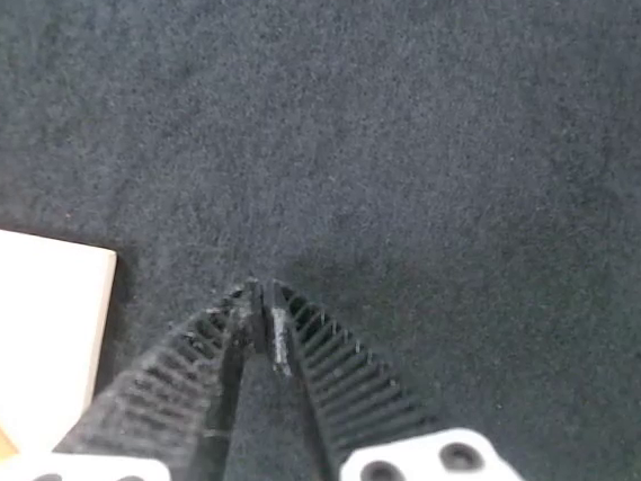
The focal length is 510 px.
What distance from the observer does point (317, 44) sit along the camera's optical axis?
135mm

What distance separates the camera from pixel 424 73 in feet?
0.458

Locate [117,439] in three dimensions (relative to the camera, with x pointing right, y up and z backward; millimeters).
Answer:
(-32, -32, -81)

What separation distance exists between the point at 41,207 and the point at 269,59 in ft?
0.232

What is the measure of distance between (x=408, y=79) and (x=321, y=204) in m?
0.041

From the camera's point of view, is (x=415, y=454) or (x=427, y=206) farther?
(x=427, y=206)

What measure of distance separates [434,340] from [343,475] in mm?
75

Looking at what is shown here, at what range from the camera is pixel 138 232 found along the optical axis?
133 millimetres

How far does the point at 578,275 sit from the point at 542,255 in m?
0.012

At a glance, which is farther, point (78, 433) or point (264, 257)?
point (264, 257)

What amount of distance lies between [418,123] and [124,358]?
10.1cm

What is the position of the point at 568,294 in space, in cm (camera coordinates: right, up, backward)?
(7.0, -1.5, -14.8)

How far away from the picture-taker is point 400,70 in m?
0.139

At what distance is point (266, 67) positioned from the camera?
0.440 feet

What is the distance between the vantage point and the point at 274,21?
5.26 inches

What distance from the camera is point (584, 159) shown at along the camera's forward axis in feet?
0.481

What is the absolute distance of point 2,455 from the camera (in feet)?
0.417

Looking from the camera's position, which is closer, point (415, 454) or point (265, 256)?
point (415, 454)

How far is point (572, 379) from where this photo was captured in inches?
5.92

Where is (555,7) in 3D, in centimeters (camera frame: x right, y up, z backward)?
(6.5, 6.5, -14.3)

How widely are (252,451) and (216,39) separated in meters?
0.110
